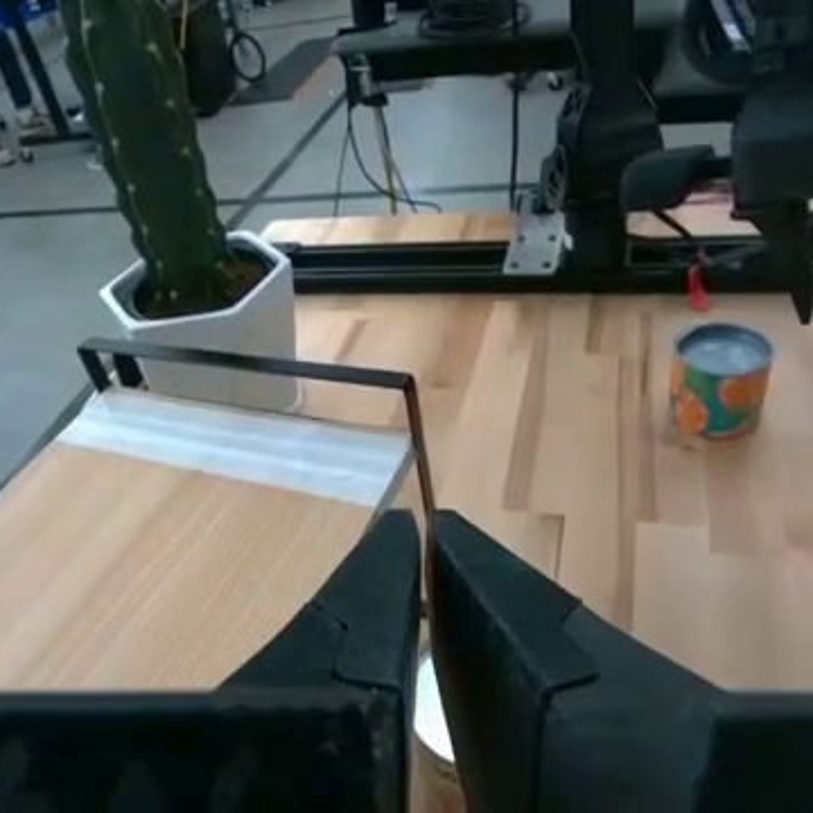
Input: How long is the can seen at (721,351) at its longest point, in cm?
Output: I'd guess 8.1 cm.
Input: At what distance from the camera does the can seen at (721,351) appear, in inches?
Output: Looks like 19.6 in.
